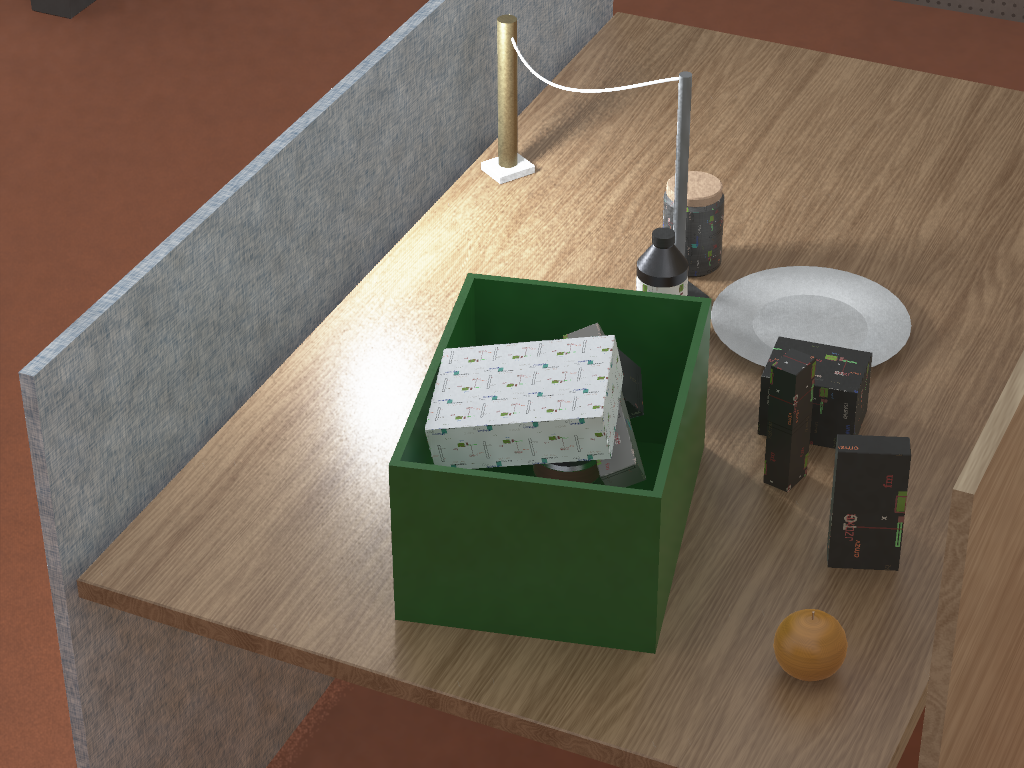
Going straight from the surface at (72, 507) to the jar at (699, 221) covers 1.0 metres.
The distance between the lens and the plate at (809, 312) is 3.3 metres.
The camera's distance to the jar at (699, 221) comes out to 3.3 metres.
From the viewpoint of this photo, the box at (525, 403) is 2.7 metres away.
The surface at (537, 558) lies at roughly 2.6 metres from the camera.
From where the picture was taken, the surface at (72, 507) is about 2.8 metres away.
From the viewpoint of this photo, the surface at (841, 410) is 3.0 metres away.
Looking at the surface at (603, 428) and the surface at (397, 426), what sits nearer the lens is the surface at (603, 428).
